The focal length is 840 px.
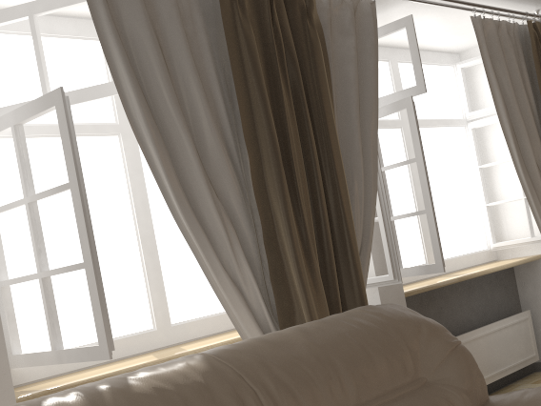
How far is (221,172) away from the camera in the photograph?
311cm

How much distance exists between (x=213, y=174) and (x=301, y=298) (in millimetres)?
551

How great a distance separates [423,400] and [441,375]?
0.54 feet

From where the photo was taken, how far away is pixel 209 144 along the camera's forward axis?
3.09 m

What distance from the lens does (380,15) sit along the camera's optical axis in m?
4.61

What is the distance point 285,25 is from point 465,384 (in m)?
1.63

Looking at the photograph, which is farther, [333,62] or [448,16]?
[448,16]

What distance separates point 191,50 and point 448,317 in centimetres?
274

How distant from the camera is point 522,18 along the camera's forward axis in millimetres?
4896

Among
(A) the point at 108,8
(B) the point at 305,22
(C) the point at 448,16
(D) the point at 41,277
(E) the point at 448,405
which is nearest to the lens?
(E) the point at 448,405

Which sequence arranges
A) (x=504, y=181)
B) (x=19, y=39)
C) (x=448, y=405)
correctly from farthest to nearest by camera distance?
(x=504, y=181), (x=19, y=39), (x=448, y=405)

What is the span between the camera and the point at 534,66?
16.2 ft

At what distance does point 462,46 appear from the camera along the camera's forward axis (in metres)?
5.73

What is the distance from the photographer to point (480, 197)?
5817 millimetres

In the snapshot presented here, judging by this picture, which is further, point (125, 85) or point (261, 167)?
point (261, 167)

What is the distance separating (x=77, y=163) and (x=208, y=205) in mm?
460

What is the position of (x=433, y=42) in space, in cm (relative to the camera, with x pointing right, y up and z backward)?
(106, 105, -547)

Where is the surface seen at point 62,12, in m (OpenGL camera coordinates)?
(-0.88, 0.81, -3.74)

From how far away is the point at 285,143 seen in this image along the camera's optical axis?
3242 mm

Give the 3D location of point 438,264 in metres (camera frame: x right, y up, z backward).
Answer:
(0.86, -0.31, -4.24)

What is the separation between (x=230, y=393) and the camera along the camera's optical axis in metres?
2.04

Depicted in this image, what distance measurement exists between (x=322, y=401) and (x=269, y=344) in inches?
8.8

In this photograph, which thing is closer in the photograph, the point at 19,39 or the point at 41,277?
the point at 41,277
